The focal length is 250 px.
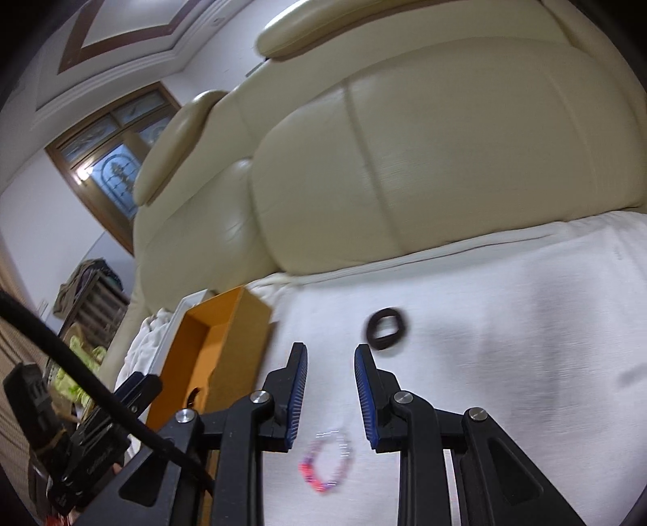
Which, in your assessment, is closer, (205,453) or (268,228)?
(205,453)

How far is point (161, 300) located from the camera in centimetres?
67.9

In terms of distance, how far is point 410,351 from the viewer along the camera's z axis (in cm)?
21.5

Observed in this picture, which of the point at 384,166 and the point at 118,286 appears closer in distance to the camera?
the point at 384,166

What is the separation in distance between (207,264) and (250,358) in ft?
0.983

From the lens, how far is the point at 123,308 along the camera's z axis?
5.241ft

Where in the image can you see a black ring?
(385, 322)

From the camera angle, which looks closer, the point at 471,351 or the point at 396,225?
the point at 471,351

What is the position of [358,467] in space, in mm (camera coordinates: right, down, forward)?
(26, 149, 164)

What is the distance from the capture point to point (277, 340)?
32.8 centimetres

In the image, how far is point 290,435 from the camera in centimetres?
7.1

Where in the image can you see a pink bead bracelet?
[325, 465]

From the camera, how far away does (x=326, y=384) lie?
239 millimetres

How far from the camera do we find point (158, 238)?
66.9cm

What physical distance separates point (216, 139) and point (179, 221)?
9.35 inches

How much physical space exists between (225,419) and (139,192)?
0.947 m

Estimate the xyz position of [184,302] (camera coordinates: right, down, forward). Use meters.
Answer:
(-0.368, 0.043, 0.564)

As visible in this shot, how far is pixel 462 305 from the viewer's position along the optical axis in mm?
215

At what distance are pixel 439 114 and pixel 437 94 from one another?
0.095 feet
